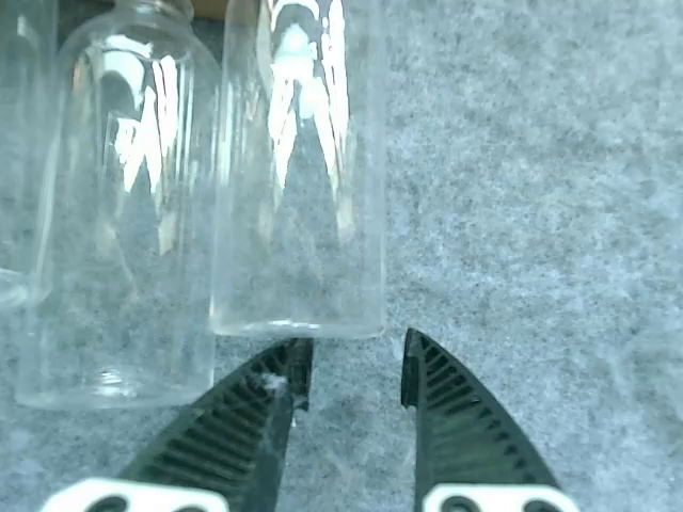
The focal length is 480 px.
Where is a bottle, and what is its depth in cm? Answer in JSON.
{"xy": [120, 338], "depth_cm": 13.5}
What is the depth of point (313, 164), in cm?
14.3
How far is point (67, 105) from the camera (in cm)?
14.5
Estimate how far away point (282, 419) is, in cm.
10.0
